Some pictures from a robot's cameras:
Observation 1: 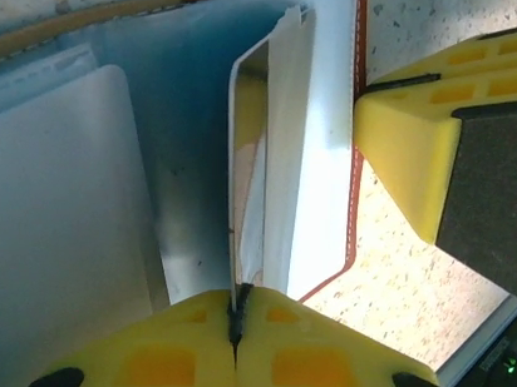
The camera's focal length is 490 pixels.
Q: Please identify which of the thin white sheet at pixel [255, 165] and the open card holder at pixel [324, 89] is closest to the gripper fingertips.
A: the thin white sheet
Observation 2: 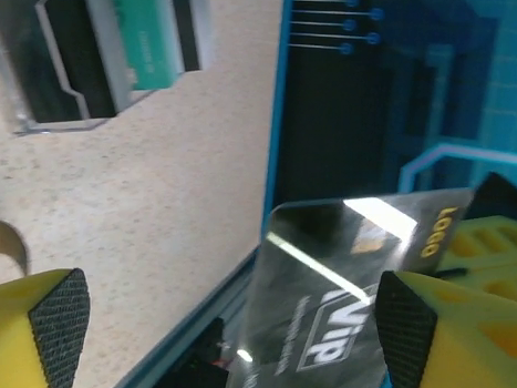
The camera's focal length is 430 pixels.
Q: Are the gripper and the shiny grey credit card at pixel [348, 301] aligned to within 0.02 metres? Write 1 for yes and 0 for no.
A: 0
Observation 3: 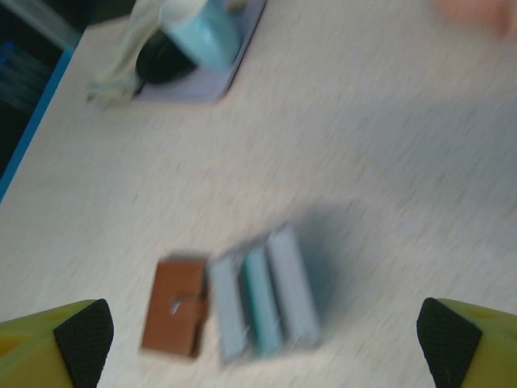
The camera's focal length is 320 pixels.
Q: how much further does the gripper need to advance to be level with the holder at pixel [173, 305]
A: 0.195 metres
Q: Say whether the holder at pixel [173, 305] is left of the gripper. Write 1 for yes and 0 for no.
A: 1
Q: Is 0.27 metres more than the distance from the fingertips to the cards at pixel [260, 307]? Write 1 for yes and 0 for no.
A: 1
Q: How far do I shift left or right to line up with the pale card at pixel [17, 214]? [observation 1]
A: 0.035 metres left
